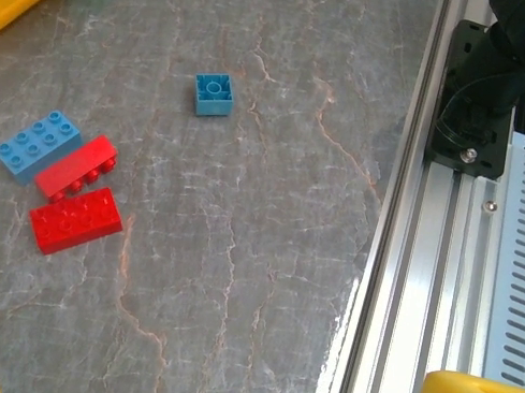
Question: If the camera turned away from the aluminium rail located at column 466, row 243 by mistake, from which edge of the view would the aluminium rail located at column 466, row 243 leave, left or right?
Answer: Right.

Question: Suppose I rotate this shot 90° clockwise to make it portrait. Will the small blue brick located at column 213, row 93 sit lower or higher in the frame than the aluminium rail located at column 466, row 243?
Answer: Higher.

